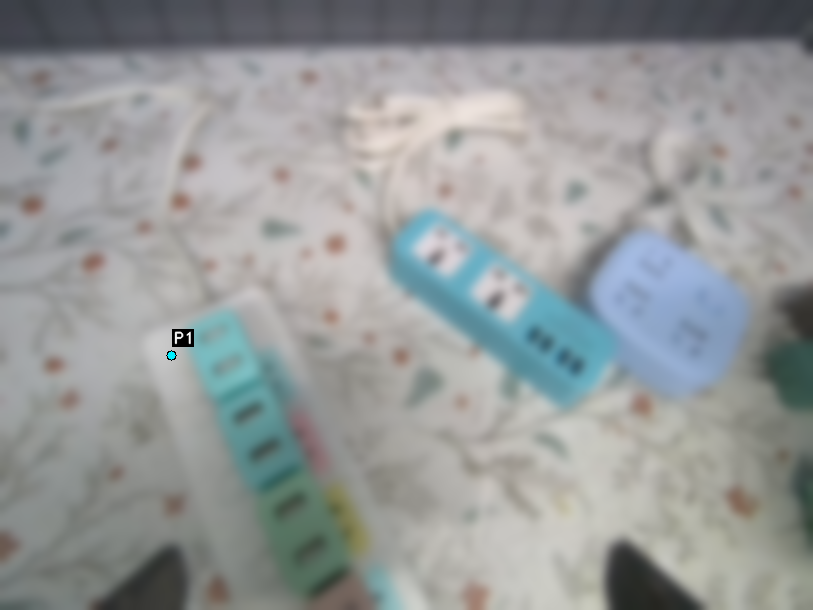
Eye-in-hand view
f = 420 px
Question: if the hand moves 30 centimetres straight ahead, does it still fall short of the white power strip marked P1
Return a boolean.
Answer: false

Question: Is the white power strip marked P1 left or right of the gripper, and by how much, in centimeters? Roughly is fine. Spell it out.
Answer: left thirteen centimetres

